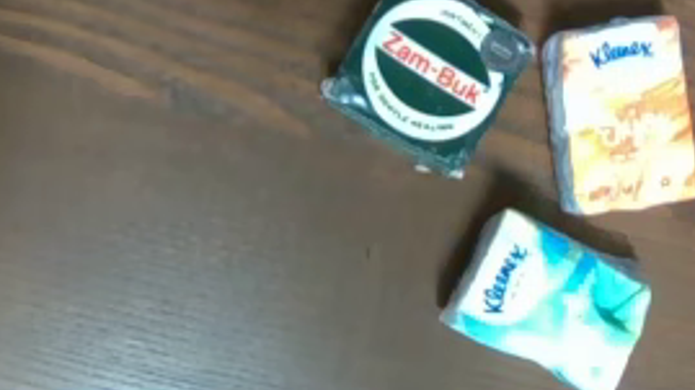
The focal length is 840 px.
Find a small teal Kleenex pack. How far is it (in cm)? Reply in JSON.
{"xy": [549, 303], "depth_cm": 32.2}
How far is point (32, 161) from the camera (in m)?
0.327
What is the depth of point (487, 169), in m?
0.352
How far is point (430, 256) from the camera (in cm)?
35.0
